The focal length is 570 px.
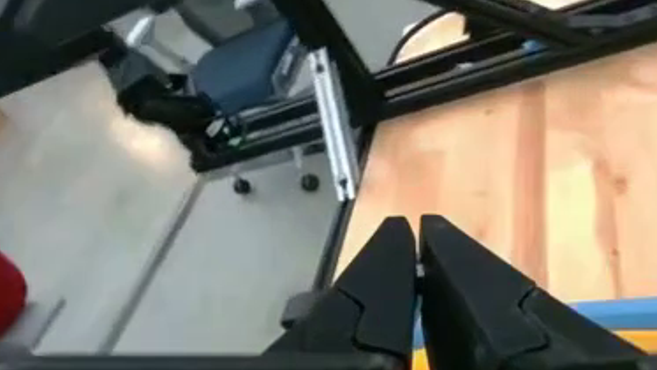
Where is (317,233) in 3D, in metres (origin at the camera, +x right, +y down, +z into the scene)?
(-0.032, 0.157, 1.908)

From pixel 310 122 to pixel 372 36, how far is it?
2185 mm

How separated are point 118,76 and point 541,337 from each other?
0.67m

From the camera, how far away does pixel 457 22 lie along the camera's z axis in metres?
0.64

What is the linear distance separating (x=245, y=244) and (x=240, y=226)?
11.9 cm

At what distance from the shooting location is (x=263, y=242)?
6.730ft

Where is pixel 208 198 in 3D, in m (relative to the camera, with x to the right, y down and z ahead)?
(-0.517, 0.053, 2.510)

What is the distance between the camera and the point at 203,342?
1873 millimetres

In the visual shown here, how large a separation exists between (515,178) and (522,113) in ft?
0.26

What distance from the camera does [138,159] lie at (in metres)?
3.28

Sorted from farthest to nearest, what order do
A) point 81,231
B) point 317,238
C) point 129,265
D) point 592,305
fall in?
point 81,231 → point 129,265 → point 317,238 → point 592,305

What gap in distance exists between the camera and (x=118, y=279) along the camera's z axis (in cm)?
248.8

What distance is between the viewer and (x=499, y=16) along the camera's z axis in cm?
48.8

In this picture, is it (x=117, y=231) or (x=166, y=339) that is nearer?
(x=166, y=339)

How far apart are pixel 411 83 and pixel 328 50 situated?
109 mm

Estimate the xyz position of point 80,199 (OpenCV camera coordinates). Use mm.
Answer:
(-1427, 80, 3347)

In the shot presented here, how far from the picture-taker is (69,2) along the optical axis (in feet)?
0.65

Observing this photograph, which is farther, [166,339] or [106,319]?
[106,319]

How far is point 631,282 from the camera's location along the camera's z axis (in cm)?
34.4

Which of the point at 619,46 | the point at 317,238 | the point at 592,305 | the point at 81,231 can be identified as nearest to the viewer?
the point at 592,305

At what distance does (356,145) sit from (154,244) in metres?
2.07

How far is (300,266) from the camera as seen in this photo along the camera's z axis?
183.9 cm

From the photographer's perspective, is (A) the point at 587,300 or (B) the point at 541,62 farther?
(B) the point at 541,62
